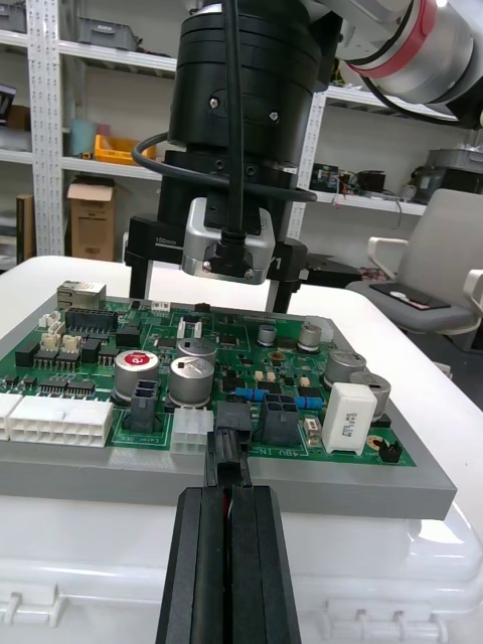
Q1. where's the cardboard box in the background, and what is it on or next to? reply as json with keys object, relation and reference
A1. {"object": "cardboard box", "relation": "under", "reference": "shelf with the yellow bin"}

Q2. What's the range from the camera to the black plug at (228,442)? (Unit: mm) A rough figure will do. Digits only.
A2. 124

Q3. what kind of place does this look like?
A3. a workshop or lab

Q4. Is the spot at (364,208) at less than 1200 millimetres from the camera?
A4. no

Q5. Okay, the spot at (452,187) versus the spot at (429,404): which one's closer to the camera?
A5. spot at (429,404)

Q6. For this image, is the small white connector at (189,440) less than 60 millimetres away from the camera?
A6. no

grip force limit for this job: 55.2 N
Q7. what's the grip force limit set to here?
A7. the grip force limit is 55.2 N.

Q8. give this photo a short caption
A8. robot gripper at a green circuit board

